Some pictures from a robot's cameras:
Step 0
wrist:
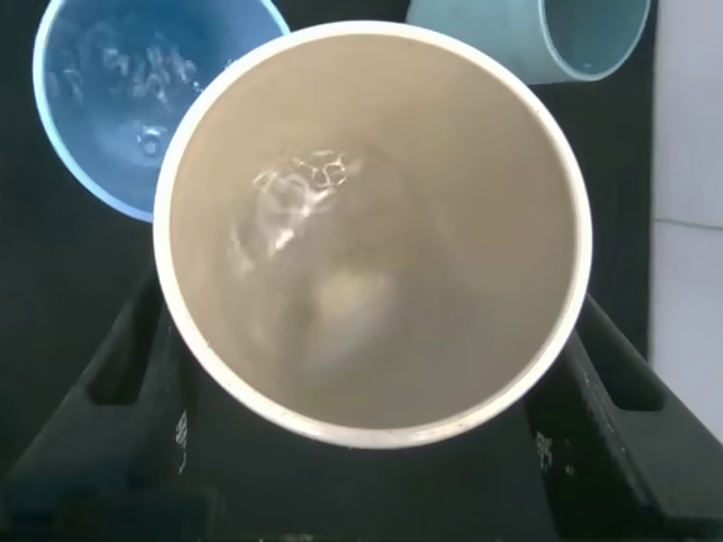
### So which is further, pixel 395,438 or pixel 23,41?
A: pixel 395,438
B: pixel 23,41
B

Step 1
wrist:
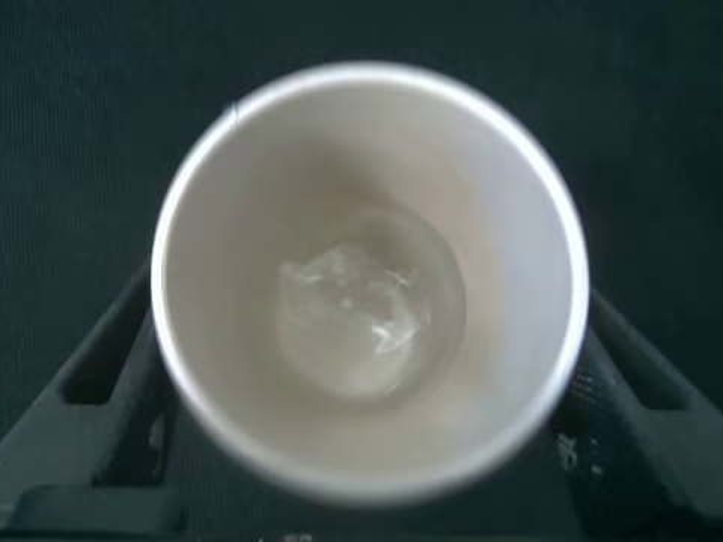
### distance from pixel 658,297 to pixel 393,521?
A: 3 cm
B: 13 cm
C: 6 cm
B

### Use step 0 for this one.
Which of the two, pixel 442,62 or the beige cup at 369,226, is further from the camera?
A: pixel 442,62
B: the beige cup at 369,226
B

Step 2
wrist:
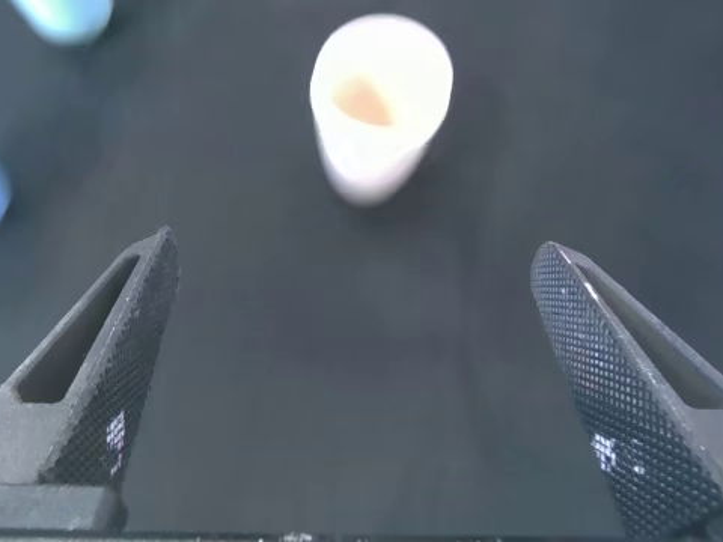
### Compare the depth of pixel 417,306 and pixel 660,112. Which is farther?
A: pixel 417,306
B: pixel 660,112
B

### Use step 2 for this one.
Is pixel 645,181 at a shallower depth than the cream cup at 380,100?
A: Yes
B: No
B

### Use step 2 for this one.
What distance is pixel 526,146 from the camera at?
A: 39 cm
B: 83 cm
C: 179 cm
A

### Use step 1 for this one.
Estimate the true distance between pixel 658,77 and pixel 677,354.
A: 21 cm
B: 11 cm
B

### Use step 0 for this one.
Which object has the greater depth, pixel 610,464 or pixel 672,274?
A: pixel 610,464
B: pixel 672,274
B

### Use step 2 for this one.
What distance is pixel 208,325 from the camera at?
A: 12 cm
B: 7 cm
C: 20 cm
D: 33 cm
D

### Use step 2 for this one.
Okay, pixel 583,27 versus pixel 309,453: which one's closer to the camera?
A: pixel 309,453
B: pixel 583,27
A

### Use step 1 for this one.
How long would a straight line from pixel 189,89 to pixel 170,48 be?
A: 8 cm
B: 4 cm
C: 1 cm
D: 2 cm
D

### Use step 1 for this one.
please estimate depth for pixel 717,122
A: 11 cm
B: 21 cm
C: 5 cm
B

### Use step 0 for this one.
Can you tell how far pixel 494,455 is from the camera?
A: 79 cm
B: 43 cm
B

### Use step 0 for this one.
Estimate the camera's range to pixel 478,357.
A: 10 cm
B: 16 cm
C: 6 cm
A

